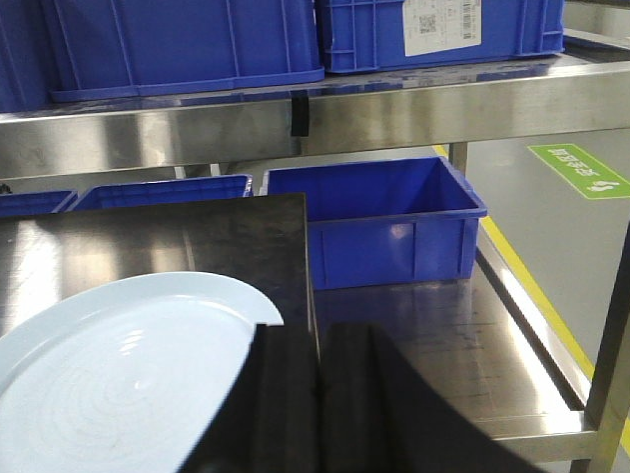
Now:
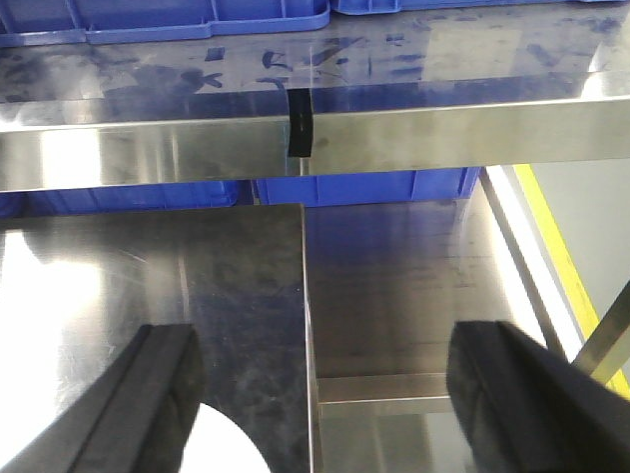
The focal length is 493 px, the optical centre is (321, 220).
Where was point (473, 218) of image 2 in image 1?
[475, 293]
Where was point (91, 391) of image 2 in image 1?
on the gripper
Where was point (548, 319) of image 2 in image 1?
[558, 371]
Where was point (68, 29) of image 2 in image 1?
[125, 85]
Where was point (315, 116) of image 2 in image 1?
[310, 98]
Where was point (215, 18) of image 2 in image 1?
[237, 75]
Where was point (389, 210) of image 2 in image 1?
[396, 290]
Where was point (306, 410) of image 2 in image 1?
[304, 292]
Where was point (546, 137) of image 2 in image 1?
[492, 113]
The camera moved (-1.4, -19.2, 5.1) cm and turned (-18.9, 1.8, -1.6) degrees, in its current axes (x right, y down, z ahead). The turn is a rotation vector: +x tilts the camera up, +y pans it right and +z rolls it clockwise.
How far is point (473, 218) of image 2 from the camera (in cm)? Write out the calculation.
Match in image 1: (475, 293)
Lens distortion: small
Without the rotation = (475, 293) rotated by (18.9, -1.8, 1.6) degrees = (459, 133)
Shift in y = 133 − 218 = -85 px
Pixels from centre = 133 − 220 = -87 px
Depth = (focal length × move down − pixels from centre × move ahead) / shift = (493 × (-19.2) − (-87) × 5.1) / (-85) = (-9465.6 − (-443.7)) / (-85) = -9021.9 / (-85) = 106.1 cm
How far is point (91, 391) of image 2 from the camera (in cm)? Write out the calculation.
Match in image 1: it moves with the camera, so can't triangulate
Estimated depth ≈ 8.8 cm
